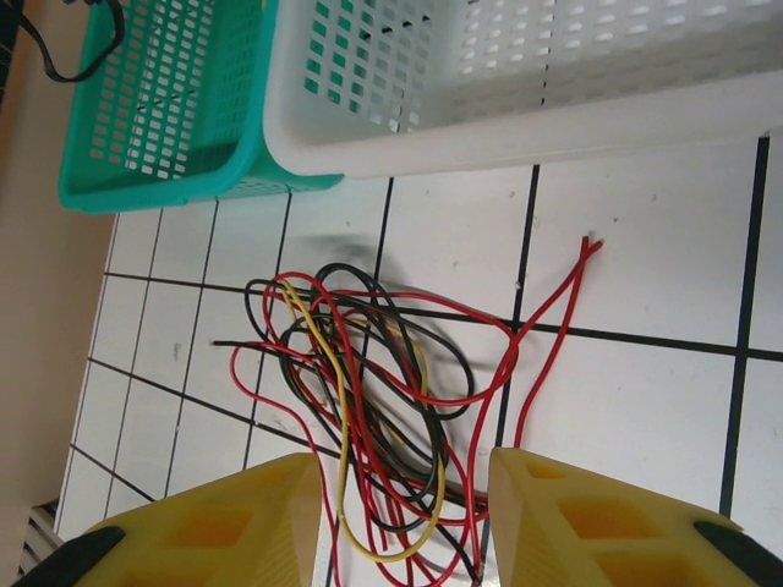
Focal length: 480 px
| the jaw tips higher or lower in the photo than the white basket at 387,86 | lower |
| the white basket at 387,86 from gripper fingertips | 24.5 cm |
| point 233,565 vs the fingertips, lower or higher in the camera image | lower |
